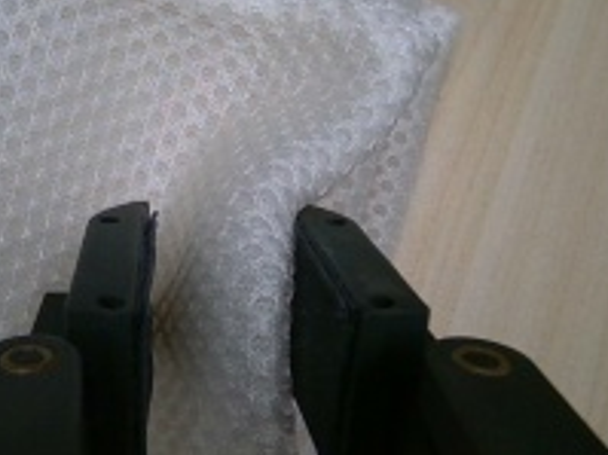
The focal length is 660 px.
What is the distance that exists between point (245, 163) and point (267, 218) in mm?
12

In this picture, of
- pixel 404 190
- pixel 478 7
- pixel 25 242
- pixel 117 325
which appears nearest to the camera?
pixel 117 325

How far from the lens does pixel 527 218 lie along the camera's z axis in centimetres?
15.1

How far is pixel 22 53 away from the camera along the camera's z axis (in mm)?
117

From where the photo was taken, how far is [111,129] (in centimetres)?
11.9

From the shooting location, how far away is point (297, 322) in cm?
9.6

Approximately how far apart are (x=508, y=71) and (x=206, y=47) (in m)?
0.071

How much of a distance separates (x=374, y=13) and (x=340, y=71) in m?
0.013

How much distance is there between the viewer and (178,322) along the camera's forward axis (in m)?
0.103

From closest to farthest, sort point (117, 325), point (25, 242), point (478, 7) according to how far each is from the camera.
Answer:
point (117, 325)
point (25, 242)
point (478, 7)

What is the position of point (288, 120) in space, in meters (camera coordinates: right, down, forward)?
(-0.003, -0.018, 0.115)

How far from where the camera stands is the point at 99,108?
11.9 cm

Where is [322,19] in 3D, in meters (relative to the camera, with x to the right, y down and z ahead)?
(0.003, -0.037, 0.124)

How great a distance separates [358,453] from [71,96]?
0.266 ft

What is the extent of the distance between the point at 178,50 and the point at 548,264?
88mm

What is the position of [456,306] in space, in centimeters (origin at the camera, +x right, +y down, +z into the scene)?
(3.0, 1.6, 14.2)

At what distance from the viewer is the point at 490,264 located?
14.6cm

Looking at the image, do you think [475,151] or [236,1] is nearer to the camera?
[236,1]

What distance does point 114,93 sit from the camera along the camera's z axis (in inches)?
4.74

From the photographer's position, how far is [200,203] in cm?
11.0

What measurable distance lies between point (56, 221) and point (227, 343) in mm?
40

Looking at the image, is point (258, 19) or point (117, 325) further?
point (258, 19)

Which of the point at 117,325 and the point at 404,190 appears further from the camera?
the point at 404,190
